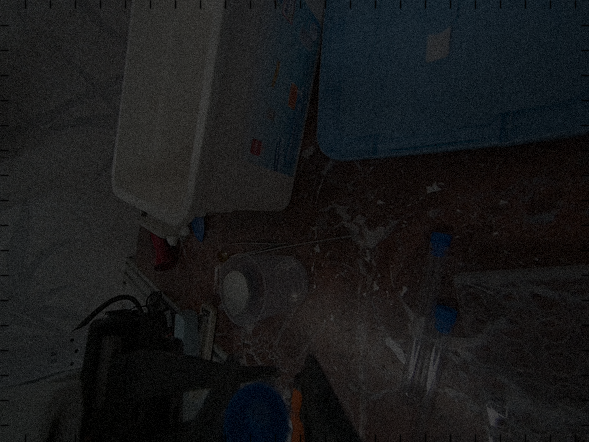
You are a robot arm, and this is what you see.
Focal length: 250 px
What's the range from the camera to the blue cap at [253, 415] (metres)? As far as I can tell, the blue cap at [253, 415] is 0.061 metres from the camera.
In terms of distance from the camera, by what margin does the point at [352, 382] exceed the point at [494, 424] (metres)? Relative to the point at [494, 424], the point at [352, 382] is further back by 0.071 metres.
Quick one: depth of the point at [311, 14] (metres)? The estimated depth of the point at [311, 14] from the camera is 0.306 metres.
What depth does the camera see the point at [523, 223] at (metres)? Along the camera's viewing axis, the point at [523, 223] is 0.223 metres out.
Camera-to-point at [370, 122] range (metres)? The z-distance from the camera to the point at [370, 122] is 0.293 metres.
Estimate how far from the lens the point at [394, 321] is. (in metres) The distance from the camera to the point at [394, 321] is 0.274 metres.
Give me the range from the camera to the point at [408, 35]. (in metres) The camera is separated from the point at [408, 35] by 0.275 metres.
